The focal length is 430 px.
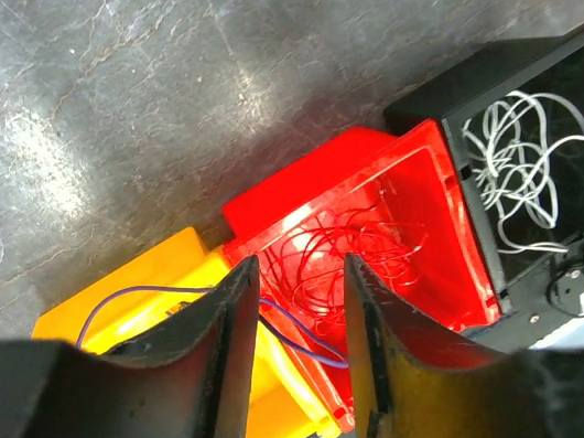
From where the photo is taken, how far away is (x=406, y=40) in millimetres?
270

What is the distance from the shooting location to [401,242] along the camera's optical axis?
303mm

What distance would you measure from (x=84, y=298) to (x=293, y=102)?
163 mm

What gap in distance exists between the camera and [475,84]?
8.93 inches

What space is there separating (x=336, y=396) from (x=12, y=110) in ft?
0.733

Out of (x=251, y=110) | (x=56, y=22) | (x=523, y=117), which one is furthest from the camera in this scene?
(x=523, y=117)

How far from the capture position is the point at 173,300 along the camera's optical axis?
19.0 centimetres

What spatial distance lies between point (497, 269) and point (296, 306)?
0.129 meters

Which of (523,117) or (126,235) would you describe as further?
(523,117)

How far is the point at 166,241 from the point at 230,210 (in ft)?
0.137

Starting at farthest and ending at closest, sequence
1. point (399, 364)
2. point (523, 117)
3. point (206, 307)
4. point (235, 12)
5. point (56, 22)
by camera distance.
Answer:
point (523, 117), point (235, 12), point (56, 22), point (206, 307), point (399, 364)

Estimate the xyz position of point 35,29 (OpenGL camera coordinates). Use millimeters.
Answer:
(-122, 90, -207)

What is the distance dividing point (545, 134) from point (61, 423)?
13.10 inches

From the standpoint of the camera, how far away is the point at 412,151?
0.674ft

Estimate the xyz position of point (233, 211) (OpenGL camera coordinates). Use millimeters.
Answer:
(-34, 5, -252)

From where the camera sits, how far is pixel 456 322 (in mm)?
303

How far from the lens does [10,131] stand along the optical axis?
217 mm

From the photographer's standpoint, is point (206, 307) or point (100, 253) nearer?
point (206, 307)

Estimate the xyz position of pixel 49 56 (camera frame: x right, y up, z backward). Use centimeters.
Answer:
(-11.9, 7.9, -21.2)

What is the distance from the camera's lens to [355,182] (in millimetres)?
201

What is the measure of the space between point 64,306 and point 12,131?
0.317 feet

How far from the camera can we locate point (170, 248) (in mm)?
242

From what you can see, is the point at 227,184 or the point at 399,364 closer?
the point at 399,364
